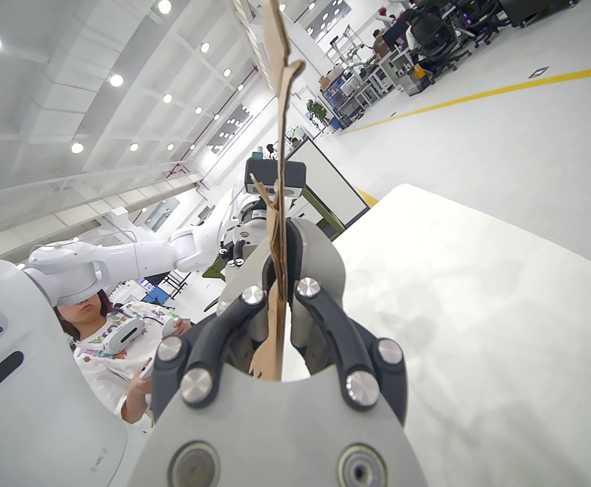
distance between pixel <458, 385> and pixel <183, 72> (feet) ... 21.4
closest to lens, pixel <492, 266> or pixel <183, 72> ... pixel <492, 266>
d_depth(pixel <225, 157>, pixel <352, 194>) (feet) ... 16.8
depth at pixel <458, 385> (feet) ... 0.7
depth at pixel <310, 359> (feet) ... 0.3
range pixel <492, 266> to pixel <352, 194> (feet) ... 4.0
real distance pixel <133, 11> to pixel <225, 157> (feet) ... 12.0
